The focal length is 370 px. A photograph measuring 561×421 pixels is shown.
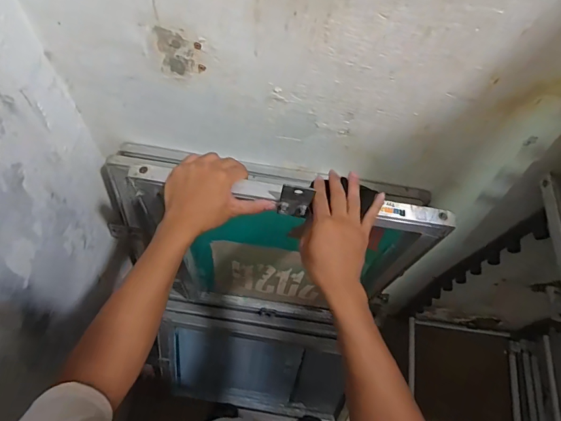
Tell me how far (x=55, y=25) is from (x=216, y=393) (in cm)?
126.2

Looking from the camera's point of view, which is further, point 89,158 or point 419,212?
point 89,158

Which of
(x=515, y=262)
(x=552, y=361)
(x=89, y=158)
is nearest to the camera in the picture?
(x=89, y=158)

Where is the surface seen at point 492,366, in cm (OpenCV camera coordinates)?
(86.2, 63.6, 152.8)

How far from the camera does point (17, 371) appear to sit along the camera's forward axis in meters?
0.645

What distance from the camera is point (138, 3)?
52.3 centimetres

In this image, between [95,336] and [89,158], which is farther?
[89,158]

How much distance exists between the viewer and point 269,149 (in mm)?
748

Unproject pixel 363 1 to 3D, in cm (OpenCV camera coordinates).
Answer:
(10.6, -26.5, 47.5)

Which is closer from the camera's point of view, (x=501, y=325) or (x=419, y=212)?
(x=419, y=212)

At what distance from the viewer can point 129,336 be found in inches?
17.87

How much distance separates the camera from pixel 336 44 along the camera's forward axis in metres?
0.534

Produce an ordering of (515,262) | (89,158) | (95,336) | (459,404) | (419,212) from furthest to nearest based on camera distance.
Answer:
(459,404)
(515,262)
(89,158)
(419,212)
(95,336)

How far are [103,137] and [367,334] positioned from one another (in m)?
0.675

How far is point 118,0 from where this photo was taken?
52.6 centimetres

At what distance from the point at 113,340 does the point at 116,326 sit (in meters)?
0.016

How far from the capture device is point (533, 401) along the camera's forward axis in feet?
4.775

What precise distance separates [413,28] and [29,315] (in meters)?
0.777

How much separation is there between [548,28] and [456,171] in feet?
1.045

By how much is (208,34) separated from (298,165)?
0.314m

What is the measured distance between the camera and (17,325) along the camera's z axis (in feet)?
2.103

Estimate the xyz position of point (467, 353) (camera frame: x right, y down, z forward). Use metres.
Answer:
(0.791, 0.603, 1.583)

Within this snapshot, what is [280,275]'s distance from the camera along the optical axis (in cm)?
89.5
